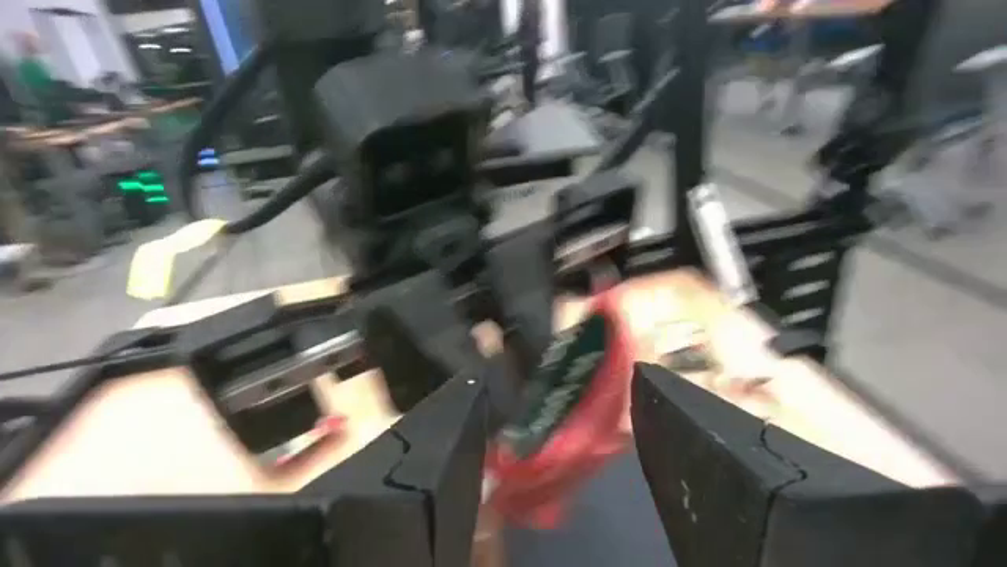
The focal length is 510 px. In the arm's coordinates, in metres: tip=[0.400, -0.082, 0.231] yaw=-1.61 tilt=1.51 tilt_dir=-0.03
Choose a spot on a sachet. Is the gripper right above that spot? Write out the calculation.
Sachet: at (551, 411)
Where the gripper would land: (563, 475)
Gap right in the image ≈ -0.002 m
Gap up in the image ≈ 0.014 m
Image right, in the arm's axes = (cos(yaw), sin(yaw)) = (cos(-1.61), sin(-1.61)) = (-0.039, -0.999)
Image up, in the arm's axes = (-sin(yaw), cos(yaw)) = (0.999, -0.039)
Move = gap right × image right + gap up × image up = -0.002 × (-0.039, -0.999) + 0.014 × (0.999, -0.039) = (0.014, 0.001) m
Target = tip + move = (0.400, -0.082) + (0.014, 0.001) = (0.414, -0.081) m
Length of the move = √(0.014² + 0.001²) = 0.014 m
Lined up (within 0.02 m)? 0.014 < 0.02, so yes
